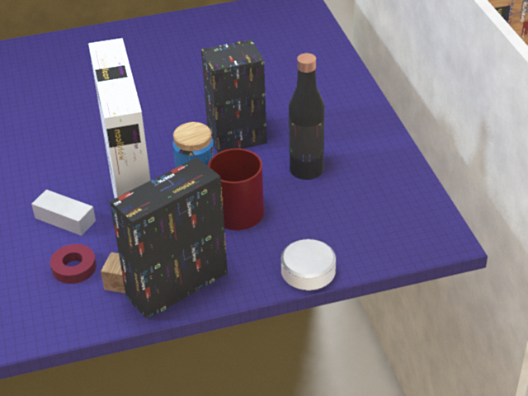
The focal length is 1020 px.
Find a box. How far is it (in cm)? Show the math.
Position in the image: (235, 95)
Opposite edges: (205, 98), (265, 93)
Apparent span = √((265 - 205)² + (98 - 93)²) = 60 px
True span ≈ 10.9 cm
Depth = focal length · true span / apparent span = 1020 · 10.9 / 60 = 185.3 cm
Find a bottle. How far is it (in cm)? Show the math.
Position in the image: (306, 123)
Opposite edges: (289, 116), (323, 116)
Apparent span = 323 - 289 = 34 px
True span ≈ 5.8 cm
Depth = focal length · true span / apparent span = 1020 · 5.8 / 34 = 174.0 cm
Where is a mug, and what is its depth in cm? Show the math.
Position in the image: (242, 194)
Opposite edges: (231, 149), (251, 226)
Apparent span = √((251 - 231)² + (226 - 149)²) = 80 px
True span ≈ 13.2 cm
Depth = focal length · true span / apparent span = 1020 · 13.2 / 80 = 168.3 cm
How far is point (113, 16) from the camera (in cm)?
217.5
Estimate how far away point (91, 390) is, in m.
2.620
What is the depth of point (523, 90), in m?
1.606
